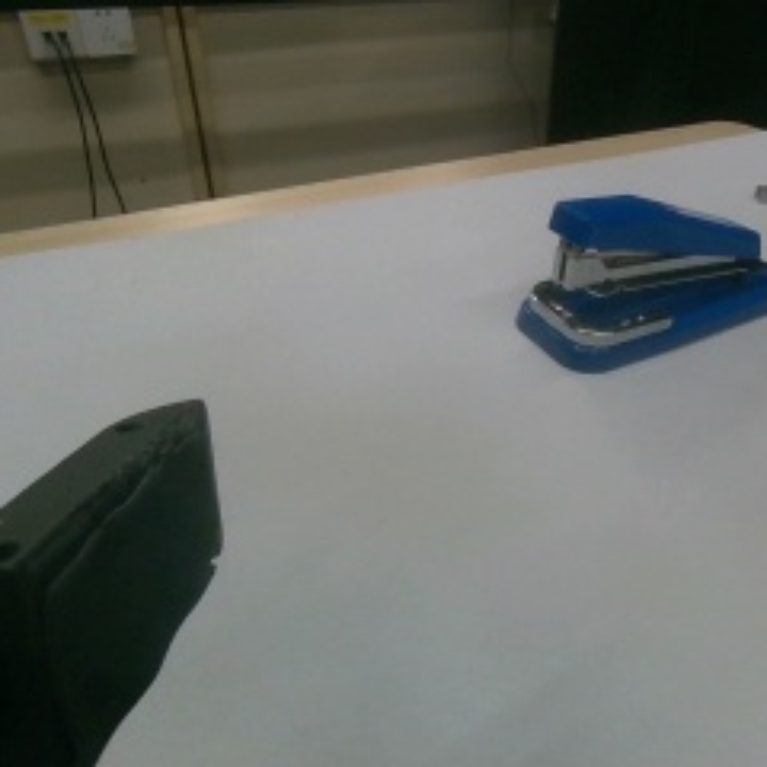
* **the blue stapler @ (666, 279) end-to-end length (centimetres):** 11.0
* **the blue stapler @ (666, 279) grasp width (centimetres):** 6.8
